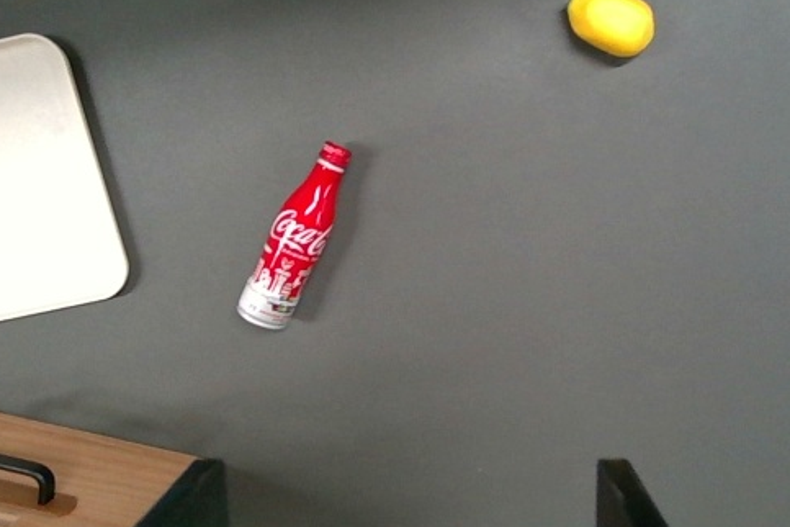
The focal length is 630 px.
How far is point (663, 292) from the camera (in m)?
0.65
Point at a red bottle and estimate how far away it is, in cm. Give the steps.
Location: (300, 229)
Edges: (259, 324), (338, 146)
Size in the image = √((338 - 259)² + (324 - 146)²) = 195 px
Physical size ≈ 19.2 cm
Depth = focal length · physical size / size in the image = 630 · 19.2 / 195 = 62.0 cm
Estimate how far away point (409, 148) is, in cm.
63.3
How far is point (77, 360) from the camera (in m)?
0.68
